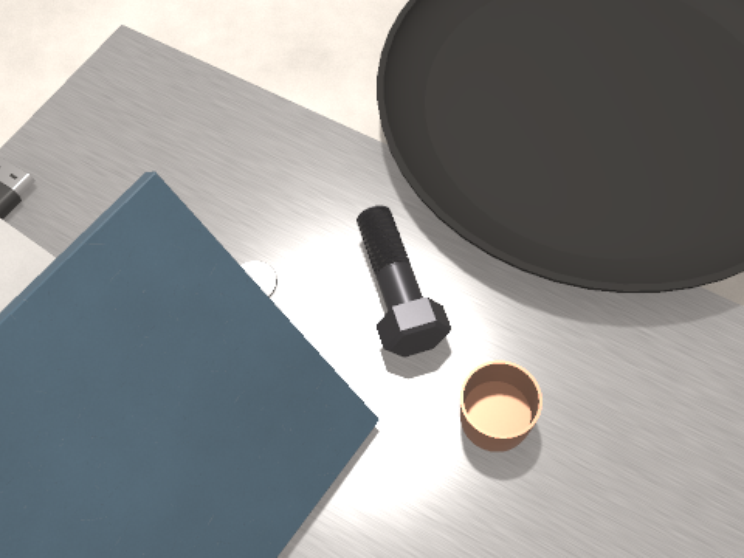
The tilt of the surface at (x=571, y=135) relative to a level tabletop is 0 deg.
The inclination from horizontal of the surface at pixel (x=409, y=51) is 28 deg.
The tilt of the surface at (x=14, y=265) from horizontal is 0 deg.
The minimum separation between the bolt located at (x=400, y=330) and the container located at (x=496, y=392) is 2.1 centimetres.
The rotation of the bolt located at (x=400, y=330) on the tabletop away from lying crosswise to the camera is 73 deg.
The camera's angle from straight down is 28 deg.
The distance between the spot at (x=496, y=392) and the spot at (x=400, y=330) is 4.6 centimetres.
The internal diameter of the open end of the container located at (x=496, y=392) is 2.8 centimetres.
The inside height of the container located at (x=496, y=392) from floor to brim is 1.6 centimetres.
